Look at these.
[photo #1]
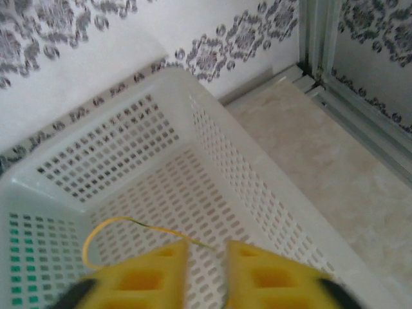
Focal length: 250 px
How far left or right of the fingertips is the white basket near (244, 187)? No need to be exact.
4 centimeters to the right
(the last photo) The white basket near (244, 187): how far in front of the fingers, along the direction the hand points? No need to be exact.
~15 centimeters
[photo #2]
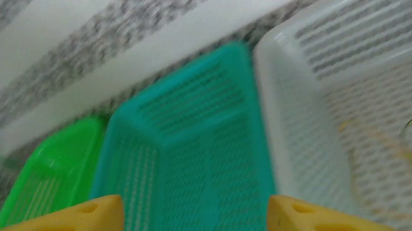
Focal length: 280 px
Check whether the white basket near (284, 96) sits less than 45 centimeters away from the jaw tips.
Yes
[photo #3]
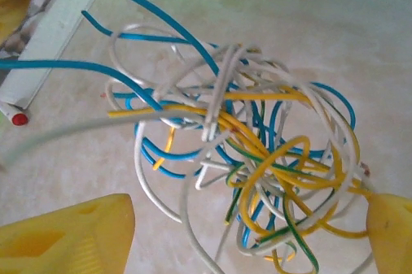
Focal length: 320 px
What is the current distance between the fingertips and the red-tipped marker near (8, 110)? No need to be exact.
~42 centimeters
